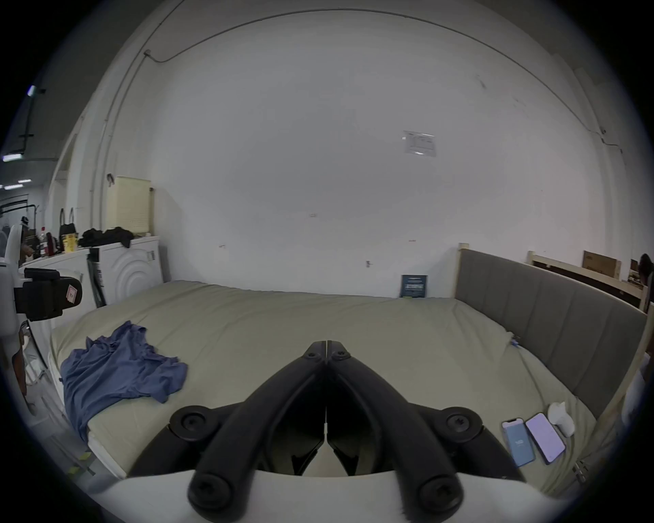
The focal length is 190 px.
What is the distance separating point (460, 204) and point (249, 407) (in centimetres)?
140.9

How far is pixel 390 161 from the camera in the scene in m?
1.048

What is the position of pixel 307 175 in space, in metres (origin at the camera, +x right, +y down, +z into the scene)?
(-0.122, -0.526, 1.107)

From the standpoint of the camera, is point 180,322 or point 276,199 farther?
point 276,199

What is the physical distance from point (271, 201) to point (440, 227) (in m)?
1.083

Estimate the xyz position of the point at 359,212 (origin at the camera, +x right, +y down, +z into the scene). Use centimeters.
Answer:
(19.5, -29.6, 112.3)

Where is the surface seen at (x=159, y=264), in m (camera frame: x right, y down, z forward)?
(-1.343, 0.018, 1.172)

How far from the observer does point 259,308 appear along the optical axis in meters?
0.893

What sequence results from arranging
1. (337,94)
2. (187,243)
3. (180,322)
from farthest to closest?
(187,243) > (337,94) > (180,322)

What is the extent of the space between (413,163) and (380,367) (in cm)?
113.1

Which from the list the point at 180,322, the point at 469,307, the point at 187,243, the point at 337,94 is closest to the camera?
the point at 180,322

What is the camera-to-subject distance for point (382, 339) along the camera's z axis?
0.659 meters

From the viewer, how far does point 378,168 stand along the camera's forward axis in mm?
1064

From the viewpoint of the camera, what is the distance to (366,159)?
1059 millimetres

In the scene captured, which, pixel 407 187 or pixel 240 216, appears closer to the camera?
pixel 407 187

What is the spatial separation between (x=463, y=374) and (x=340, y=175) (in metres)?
1.140

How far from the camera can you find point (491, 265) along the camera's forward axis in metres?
0.715

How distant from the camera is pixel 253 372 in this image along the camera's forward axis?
46.5 cm

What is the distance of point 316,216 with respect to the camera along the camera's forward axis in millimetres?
1148

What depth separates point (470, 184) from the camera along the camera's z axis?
1006mm

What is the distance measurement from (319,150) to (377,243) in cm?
68.4

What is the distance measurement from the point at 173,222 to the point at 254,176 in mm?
831

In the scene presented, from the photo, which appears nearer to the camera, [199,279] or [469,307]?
[469,307]
